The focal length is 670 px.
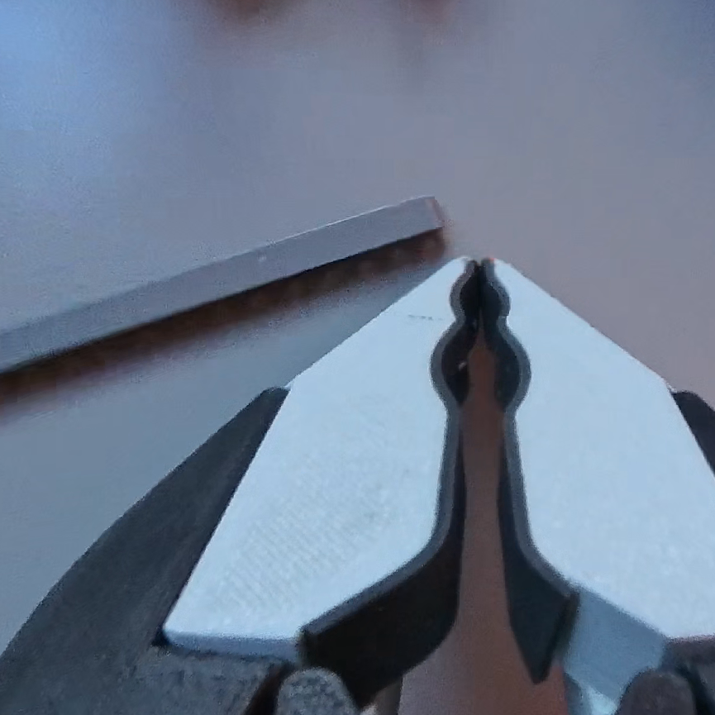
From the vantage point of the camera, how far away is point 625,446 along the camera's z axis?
8.2 centimetres

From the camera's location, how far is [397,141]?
151mm

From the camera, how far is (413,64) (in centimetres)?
15.0

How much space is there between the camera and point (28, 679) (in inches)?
2.70
